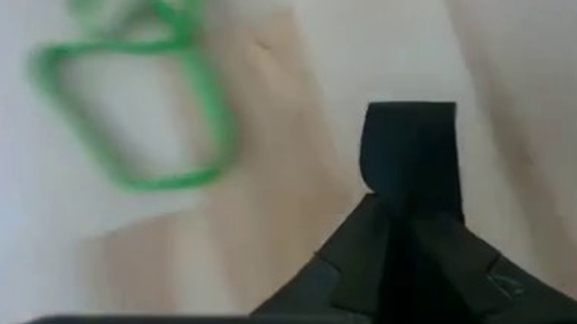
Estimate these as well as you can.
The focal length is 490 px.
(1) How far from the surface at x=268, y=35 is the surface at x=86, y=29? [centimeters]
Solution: around 5.7 centimetres
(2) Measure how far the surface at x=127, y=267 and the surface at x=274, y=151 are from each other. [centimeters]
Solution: around 5.7 centimetres
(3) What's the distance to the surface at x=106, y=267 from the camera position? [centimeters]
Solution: around 15.8 centimetres
